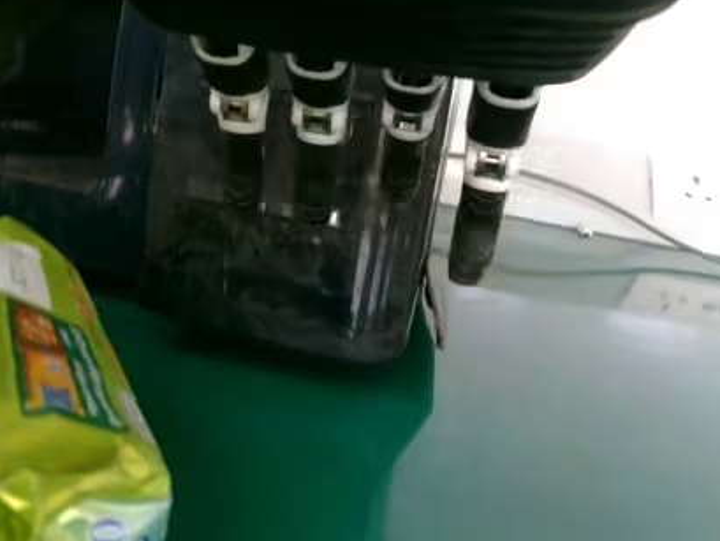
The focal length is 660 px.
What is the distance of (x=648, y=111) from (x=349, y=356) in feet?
2.094

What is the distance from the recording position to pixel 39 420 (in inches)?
4.00

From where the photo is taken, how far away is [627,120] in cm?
73.3

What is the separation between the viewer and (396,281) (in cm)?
23.7

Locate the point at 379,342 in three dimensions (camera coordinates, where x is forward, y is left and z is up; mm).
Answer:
(242, -7, -27)

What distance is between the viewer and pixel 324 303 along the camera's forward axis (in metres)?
0.233

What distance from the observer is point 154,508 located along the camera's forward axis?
0.352ft

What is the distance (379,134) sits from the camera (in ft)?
0.710

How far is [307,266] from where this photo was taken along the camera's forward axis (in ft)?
0.753

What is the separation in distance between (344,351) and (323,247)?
0.040 meters

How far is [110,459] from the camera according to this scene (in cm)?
10.4

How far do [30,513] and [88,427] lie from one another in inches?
0.75

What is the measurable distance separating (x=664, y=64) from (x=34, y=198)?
704mm

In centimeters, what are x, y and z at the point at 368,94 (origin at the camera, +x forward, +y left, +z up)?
(21.1, -0.3, 5.8)
